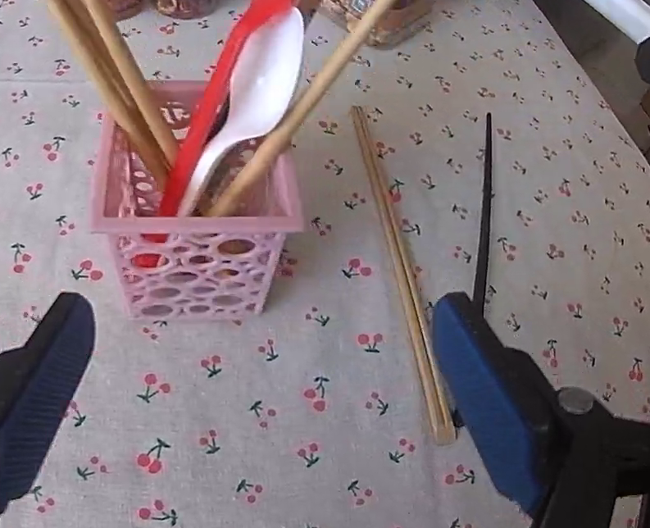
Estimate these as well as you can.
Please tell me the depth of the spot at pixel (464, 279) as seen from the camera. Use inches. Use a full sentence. Seen from the camera, the spot at pixel (464, 279) lies at a depth of 12 in.
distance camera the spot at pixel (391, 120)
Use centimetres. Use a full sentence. The spot at pixel (391, 120) is at a depth of 36 cm.
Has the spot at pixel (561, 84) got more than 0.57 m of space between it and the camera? nope
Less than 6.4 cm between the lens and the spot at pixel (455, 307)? nope
